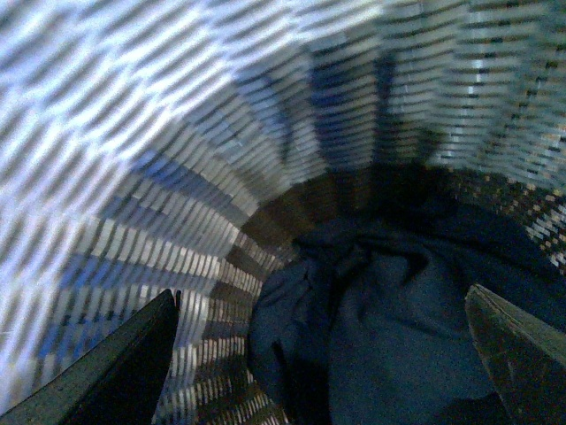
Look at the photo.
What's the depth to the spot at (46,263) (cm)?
14.0cm
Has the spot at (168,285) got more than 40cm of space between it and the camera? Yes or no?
No
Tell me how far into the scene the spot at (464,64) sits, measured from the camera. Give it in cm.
17.2cm
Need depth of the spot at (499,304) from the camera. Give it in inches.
3.5in
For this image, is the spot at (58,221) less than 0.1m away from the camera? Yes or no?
No
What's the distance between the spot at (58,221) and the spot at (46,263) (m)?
0.018m
